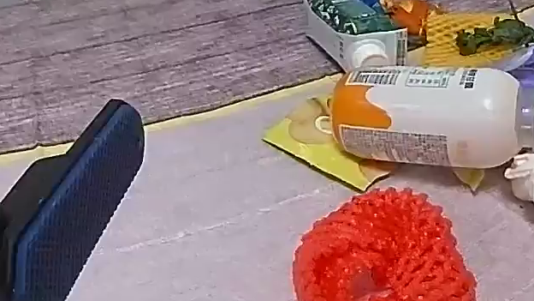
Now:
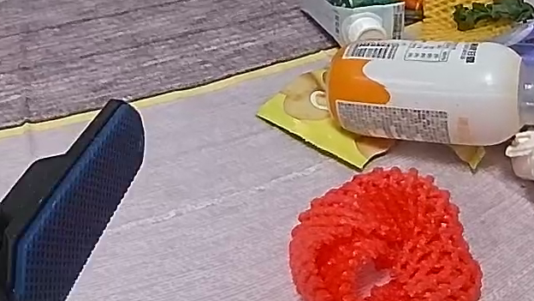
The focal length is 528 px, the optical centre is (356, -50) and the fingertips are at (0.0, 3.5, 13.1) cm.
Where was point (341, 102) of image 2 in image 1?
[344, 126]
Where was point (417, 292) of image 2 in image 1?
[409, 296]
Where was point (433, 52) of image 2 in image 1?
[433, 78]
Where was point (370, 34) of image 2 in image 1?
[373, 61]
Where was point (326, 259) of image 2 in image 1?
[324, 270]
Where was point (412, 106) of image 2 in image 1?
[412, 130]
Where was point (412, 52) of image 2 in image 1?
[412, 78]
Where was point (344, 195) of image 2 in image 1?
[343, 214]
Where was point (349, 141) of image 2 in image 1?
[352, 164]
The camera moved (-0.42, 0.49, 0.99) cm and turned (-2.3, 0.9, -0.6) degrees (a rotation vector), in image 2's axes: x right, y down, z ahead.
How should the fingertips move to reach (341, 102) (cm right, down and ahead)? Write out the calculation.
In image 1: (344, 126)
Lens distortion: small
Corrected for the turn = (344, 126) rotated by (2.3, -0.9, 0.6) degrees = (334, 103)
Disparity in x = 334 - 341 = -7 px, too small to triangulate
Depth by eye ≈ 29.9 cm
Right of the camera ≈ -0.9 cm
Down from the camera ≈ 8.8 cm
From the fingertips = (right, down, depth) - fingertips = (-0.9, 8.8, 29.9) - (0.0, 3.5, 13.1) = (-0.9, 5.3, 16.8) cm
If I closed now, would that point be between the fingertips? no
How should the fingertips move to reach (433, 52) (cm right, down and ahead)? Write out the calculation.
In image 1: (433, 78)
Lens distortion: small
Corrected for the turn = (433, 78) rotated by (2.3, -0.9, 0.6) degrees = (423, 56)
Disparity in x = 423 - 433 = -10 px
Pixels from centre = 423 - 356 = 67 px
Depth = (focal length × move right - pixels from centre × move ahead) / disparity = (528 × (-0.42) - 67 × 0.99) / (-10) = (-221.76 - 66.33) / (-10) = -288.09 / (-10) = 28.8 cm
Right of the camera ≈ 4.3 cm
Down from the camera ≈ 5.7 cm
From the fingertips = (right, down, depth) - fingertips = (4.3, 5.7, 28.8) - (0.0, 3.5, 13.1) = (4.3, 2.2, 15.7) cm
If I closed now, would that point be between the fingertips? no
